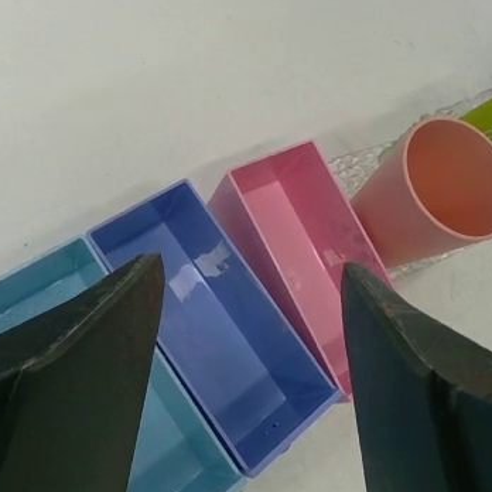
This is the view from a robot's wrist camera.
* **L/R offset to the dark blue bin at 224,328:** Left: 0.028 metres.
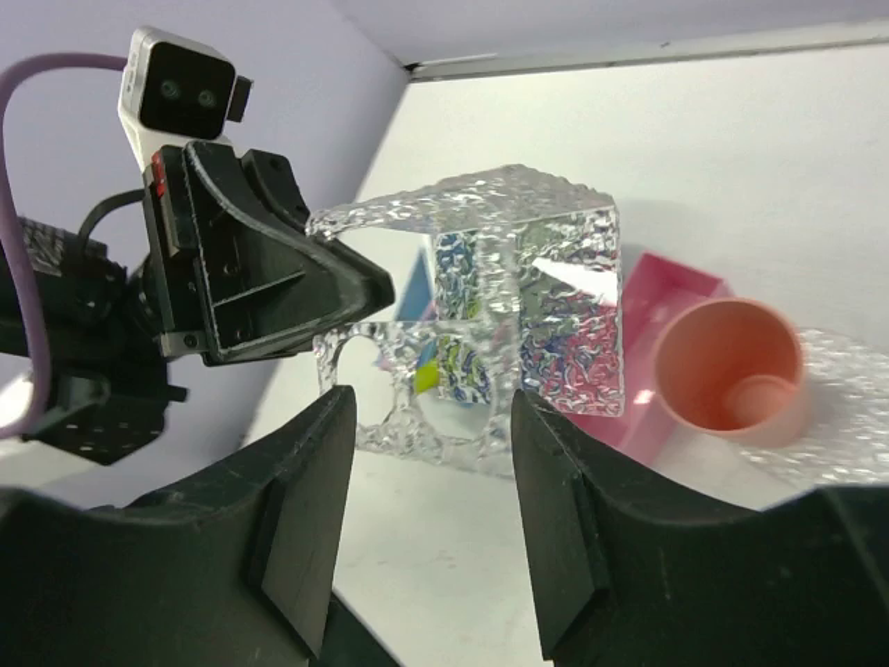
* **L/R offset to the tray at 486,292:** Right: 0.018 metres.
